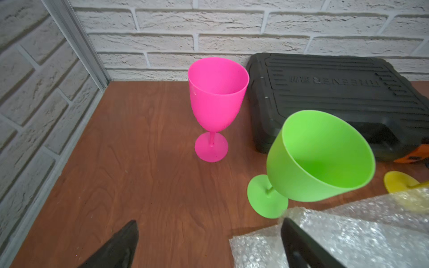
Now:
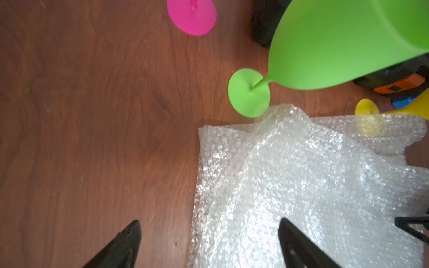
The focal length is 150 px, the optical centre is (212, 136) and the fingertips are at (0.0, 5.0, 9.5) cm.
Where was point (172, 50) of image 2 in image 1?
[201, 176]
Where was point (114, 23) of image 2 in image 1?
[164, 169]
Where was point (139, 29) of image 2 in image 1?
[178, 168]
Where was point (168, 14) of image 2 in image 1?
[196, 154]
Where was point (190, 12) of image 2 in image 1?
[210, 148]
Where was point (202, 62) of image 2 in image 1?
[223, 179]
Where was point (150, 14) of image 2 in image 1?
[185, 157]
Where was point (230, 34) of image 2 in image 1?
[240, 152]
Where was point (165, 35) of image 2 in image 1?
[195, 167]
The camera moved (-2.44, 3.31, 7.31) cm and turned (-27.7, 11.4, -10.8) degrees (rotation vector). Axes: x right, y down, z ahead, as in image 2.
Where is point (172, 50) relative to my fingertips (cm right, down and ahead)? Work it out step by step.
Same point in image 1: (201, 176)
Lens distortion: small, but non-square pixels can throw off triangulation
Estimated depth ≈ 20.8 cm
Right of the camera ≈ -5.5 cm
Down from the camera ≈ -11.2 cm
Offset = (right, down, depth) − fingertips = (-5.5, -11.2, 20.8) − (0.0, 5.0, 9.5) = (-5.5, -16.2, 11.3) cm
Would closing now pinch that exact spot? no
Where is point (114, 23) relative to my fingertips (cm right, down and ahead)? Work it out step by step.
Same point in image 1: (164, 169)
Lens distortion: small, but non-square pixels can throw off triangulation
Estimated depth ≈ 19.2 cm
Right of the camera ≈ -12.4 cm
Down from the camera ≈ -13.6 cm
Offset = (right, down, depth) − fingertips = (-12.4, -13.6, 19.2) − (0.0, 5.0, 9.5) = (-12.4, -18.6, 9.7) cm
Would closing now pinch that exact spot? no
